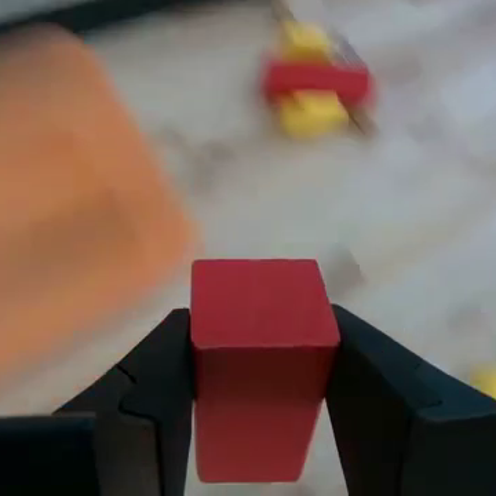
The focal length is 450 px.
[request] For a two-finger grasp, how wide is the yellow block seen at column 313, row 115? Round it.
[reply] 1 inch.
[request] For this image, determine the depth of the yellow block seen at column 313, row 115. Round it.
[reply] 11 inches.
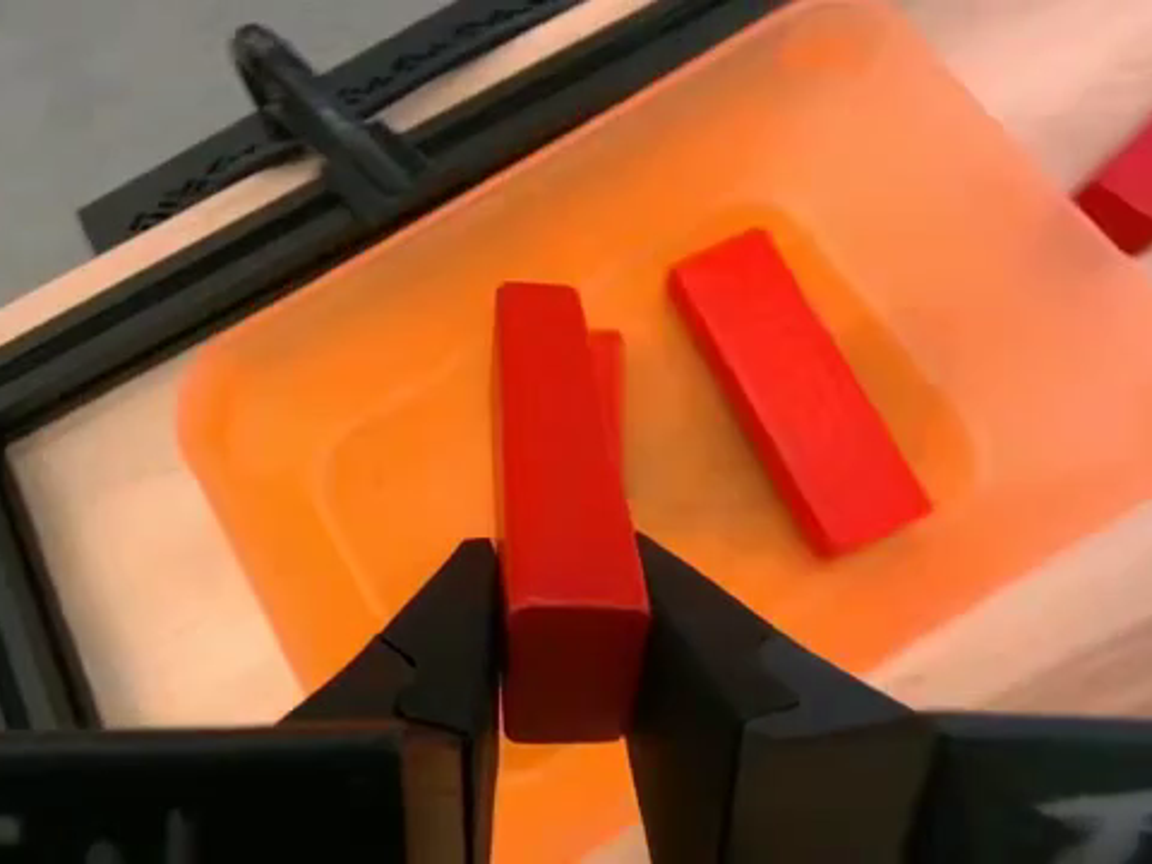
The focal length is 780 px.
[request] For this image, determine the depth of the orange plastic tray. Round it.
[reply] 8 inches.
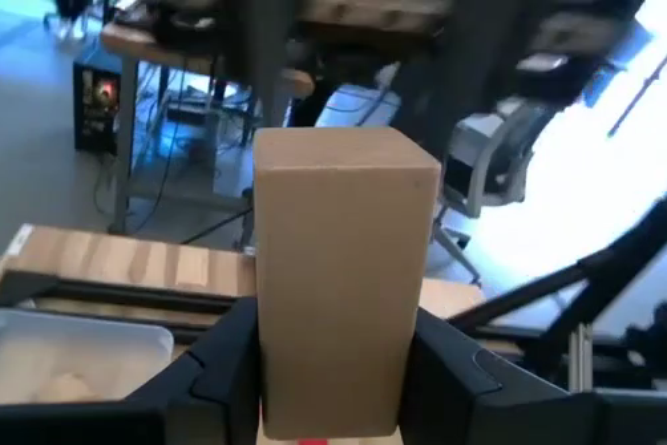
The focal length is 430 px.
[request] For this image, determine the depth of the wood block seen at column 346, row 186. Round it.
[reply] 3 inches.
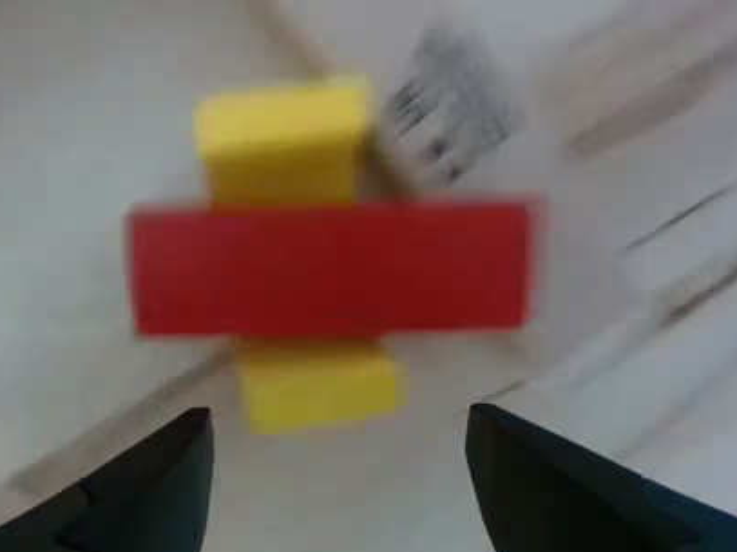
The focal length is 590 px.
[request] For this image, determine the depth of the yellow block seen at column 317, row 382. Round it.
[reply] 4 inches.
